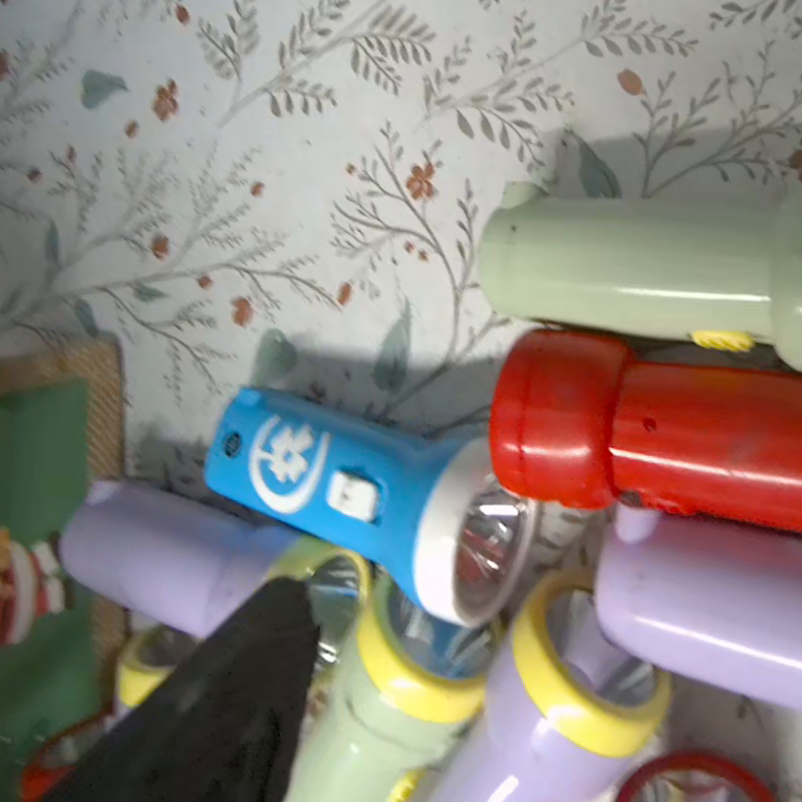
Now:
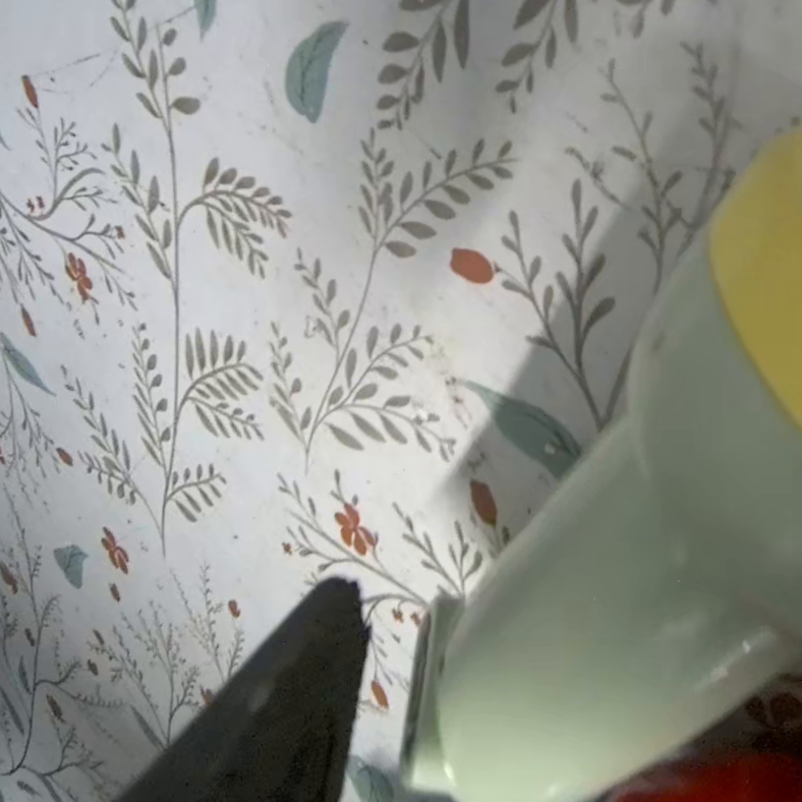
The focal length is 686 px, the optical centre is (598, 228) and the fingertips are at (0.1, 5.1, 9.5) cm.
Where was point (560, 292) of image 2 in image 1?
[670, 122]
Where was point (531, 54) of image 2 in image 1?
[738, 12]
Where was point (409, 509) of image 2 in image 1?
[476, 187]
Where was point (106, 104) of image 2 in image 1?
out of view
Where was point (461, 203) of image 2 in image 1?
[649, 50]
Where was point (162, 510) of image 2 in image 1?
[250, 95]
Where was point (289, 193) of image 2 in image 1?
out of view
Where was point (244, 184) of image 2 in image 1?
out of view
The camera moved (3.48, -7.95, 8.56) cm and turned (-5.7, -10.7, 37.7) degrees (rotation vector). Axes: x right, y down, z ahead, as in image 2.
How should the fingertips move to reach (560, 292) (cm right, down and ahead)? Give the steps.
In image 1: (670, 122)
Lens distortion: small
Without the rotation = (670, 122) rotated by (5.7, 10.7, -37.7) degrees = (690, -14)
Parallax in y = -14 − 292 = -306 px
Pixels from centre = -14 − 228 = -242 px
Depth = (focal length × move down − pixels from centre × move ahead) / parallax = (686 × (-7.95) − (-242) × 8.56) / (-306) = (-5453.7 − (-2071.52)) / (-306) = -3382.18 / (-306) = 11.1 cm
Right of the camera = (x − centre x) × depth / focal length = (560 − 598) × 11.1 / 686 = -0.6 cm
Down from the camera = (y − centre y) × depth / focal length = (292 − 228) × 11.1 / 686 = 1.0 cm
Offset = (right, down, depth) − fingertips = (-0.6, 1.0, 11.1) − (0.1, 5.1, 9.5) = (-0.7, -4.1, 1.6) cm
Between the fingers? no
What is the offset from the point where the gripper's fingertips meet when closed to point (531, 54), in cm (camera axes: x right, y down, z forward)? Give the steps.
In image 1: (738, 12)
Lens distortion: small
Without the rotation = (738, 12) rotated by (5.7, 10.7, -37.7) degrees = (676, -157)
Parallax in y = -157 − 54 = -211 px
Pixels from centre = -157 − 228 = -385 px
Depth = (focal length × move down − pixels from centre × move ahead) / parallax = (686 × (-7.95) − (-385) × 8.56) / (-211) = (-5453.7 − (-3295.6)) / (-211) = -2158.1 / (-211) = 10.2 cm
Right of the camera ≈ -1.0 cm
Down from the camera ≈ -2.4 cm
Offset = (right, down, depth) − fingertips = (-1.0, -2.4, 10.2) − (0.1, 5.1, 9.5) = (-1.1, -7.5, 0.7) cm
Between the fingers? no
